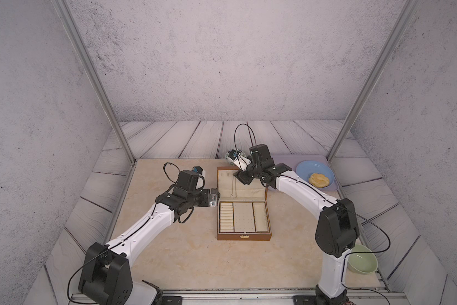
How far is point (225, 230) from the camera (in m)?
0.88
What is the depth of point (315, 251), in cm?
88.8
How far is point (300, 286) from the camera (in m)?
0.79
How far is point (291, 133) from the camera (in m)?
1.14
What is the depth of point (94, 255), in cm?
42.4
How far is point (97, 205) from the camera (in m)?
0.92
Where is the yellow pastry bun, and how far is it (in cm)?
(317, 180), 108.3 cm
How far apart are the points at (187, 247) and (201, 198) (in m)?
0.28
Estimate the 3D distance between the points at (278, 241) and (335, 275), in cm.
33.1
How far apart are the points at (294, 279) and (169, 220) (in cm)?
57.3
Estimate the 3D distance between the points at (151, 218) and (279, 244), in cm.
59.9
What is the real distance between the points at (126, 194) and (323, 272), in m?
0.94
